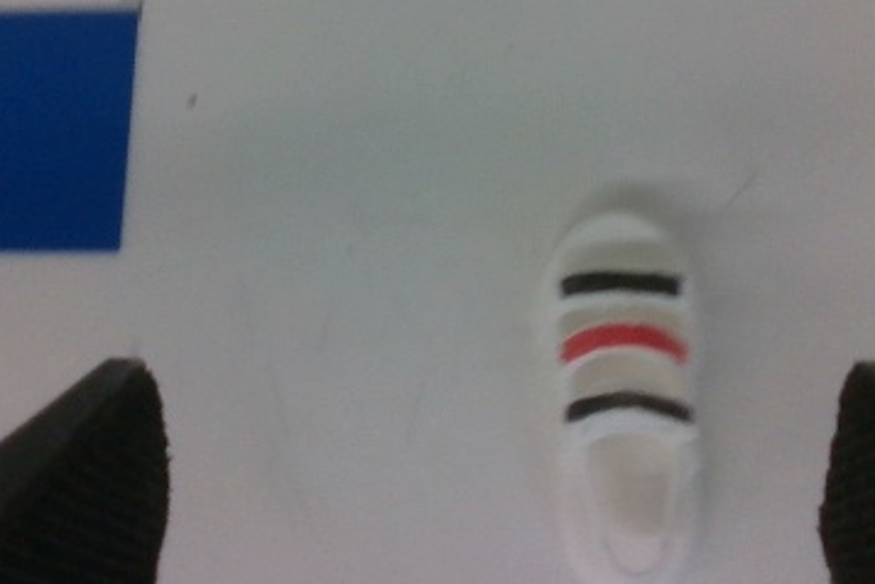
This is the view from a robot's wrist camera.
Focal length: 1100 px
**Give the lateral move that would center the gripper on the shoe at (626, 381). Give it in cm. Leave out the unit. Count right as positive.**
+5.8

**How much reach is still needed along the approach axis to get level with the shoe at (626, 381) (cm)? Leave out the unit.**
22.3

